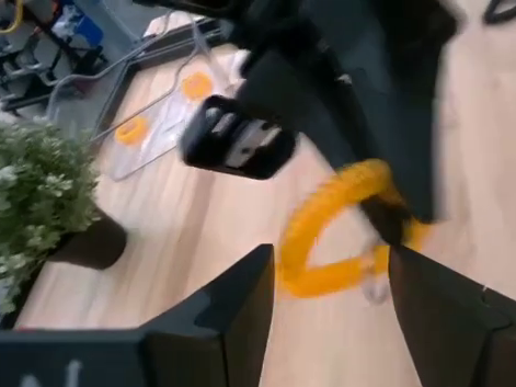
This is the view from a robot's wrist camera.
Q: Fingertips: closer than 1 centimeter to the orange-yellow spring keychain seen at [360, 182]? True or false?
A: false
